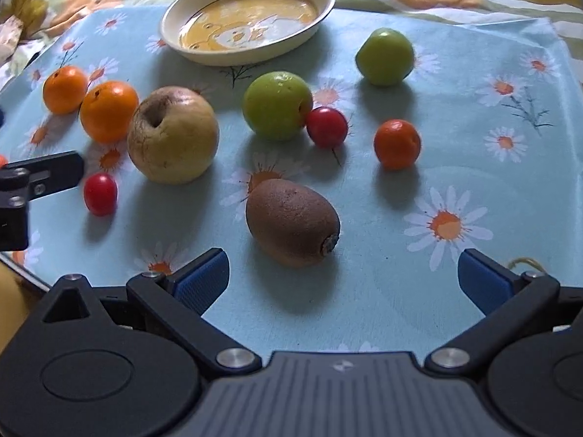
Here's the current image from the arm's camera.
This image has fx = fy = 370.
Q1. From the camera, how far is the brown kiwi at (292, 223)?
A1. 21.0 cm

Q2. What would you say the width of the brown kiwi at (292, 223) is?
A2. 6.4 cm

Q3. which is deeper the cream bowl at (249, 16) or the wrinkled yellow apple at (173, 135)
A3. The cream bowl

Q4. Can you measure the brown kiwi at (292, 223) to the daisy-print cloth at (509, 203)?
A4. 16.1 cm

